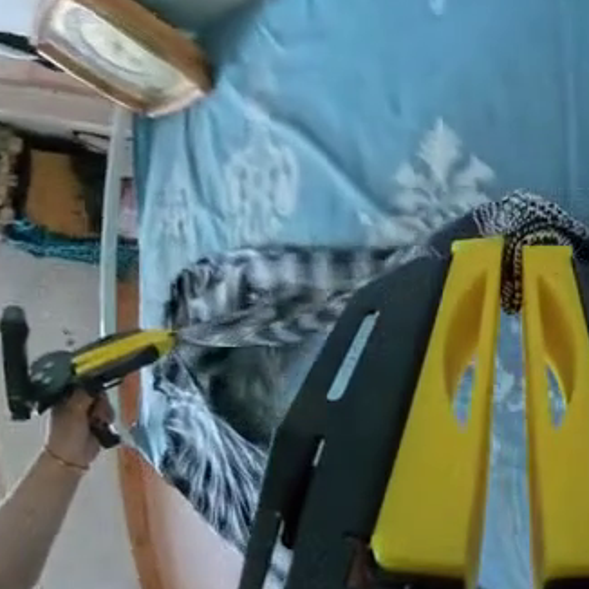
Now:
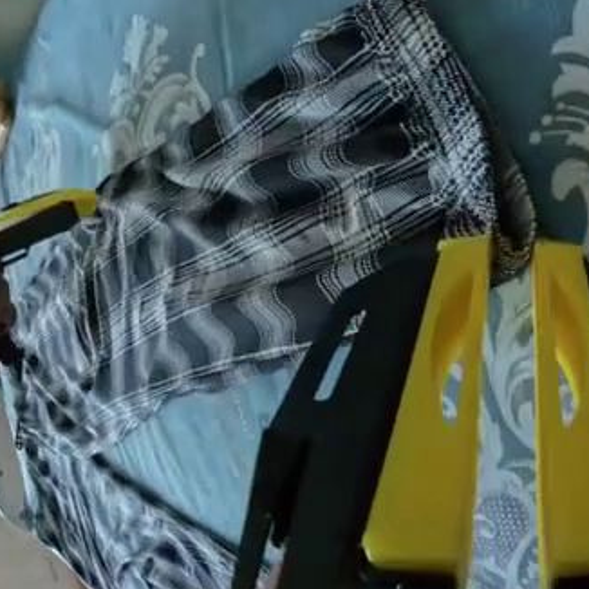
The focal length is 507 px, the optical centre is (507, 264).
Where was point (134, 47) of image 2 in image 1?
[438, 156]
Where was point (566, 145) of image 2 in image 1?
out of view
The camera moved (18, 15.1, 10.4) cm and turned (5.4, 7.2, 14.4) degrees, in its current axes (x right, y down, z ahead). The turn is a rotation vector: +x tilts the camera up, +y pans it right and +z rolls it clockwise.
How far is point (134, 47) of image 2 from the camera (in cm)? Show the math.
In image 1: (438, 156)
Lens distortion: too large to triangulate
Estimated depth ≈ 33.7 cm
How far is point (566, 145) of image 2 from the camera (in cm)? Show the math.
In image 1: out of view, so can't triangulate
Estimated depth ≈ 18.0 cm
